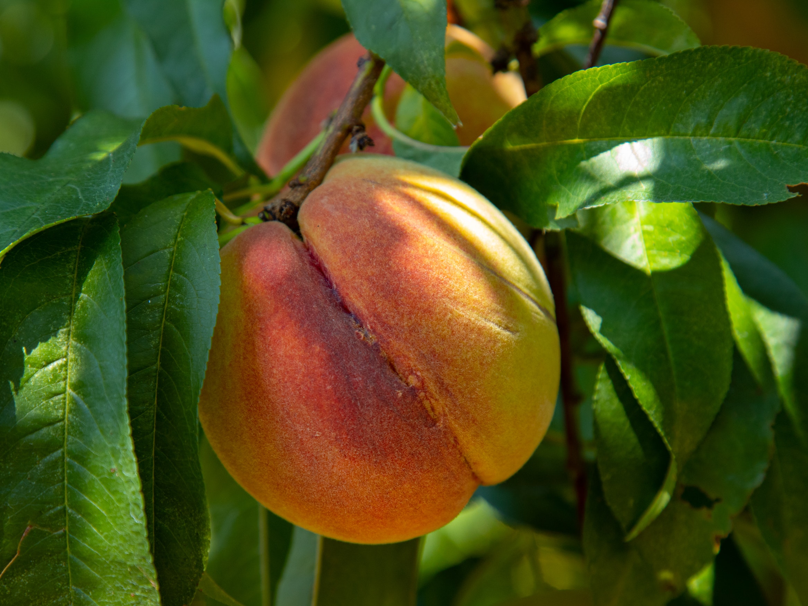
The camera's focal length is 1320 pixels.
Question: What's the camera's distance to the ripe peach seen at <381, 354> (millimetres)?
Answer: About 263 millimetres.

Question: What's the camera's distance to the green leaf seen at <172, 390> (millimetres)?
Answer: About 254 millimetres.

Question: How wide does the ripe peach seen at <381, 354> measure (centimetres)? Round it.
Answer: The ripe peach seen at <381, 354>: about 7 centimetres.

